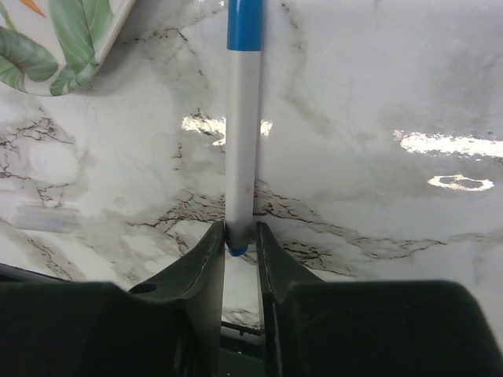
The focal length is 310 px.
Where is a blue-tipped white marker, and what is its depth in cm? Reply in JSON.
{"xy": [245, 27], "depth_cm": 10.7}
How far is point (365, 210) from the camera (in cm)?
13.3
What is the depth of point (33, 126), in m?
0.164
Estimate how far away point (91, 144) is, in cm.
15.9
